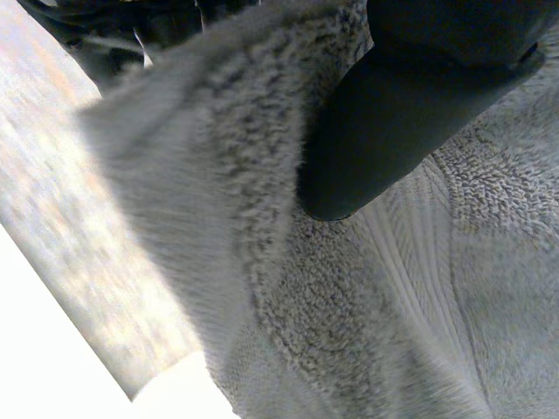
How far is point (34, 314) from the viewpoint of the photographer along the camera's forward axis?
2.026 feet

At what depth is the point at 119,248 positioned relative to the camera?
26.19 inches

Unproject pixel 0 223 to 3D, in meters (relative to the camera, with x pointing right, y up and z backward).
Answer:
(-0.506, -0.019, -0.614)

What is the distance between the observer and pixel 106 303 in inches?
26.37

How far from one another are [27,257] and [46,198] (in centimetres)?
11.5

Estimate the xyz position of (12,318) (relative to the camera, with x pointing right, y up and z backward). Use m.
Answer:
(-0.469, -0.185, -0.595)

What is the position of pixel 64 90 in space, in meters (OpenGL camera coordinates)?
(-0.392, 0.222, -0.617)

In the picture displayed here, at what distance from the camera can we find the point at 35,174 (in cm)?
62.0

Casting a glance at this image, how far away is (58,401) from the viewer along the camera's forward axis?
0.585 meters

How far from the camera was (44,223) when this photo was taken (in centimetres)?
63.2

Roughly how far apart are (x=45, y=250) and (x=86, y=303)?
12.5 centimetres

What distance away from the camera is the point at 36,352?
598mm

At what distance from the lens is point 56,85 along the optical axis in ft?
2.012

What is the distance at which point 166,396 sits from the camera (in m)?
0.626

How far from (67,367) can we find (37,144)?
1.327 feet

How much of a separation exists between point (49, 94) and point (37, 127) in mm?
62

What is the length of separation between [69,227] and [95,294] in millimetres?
139

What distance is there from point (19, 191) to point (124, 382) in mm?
421
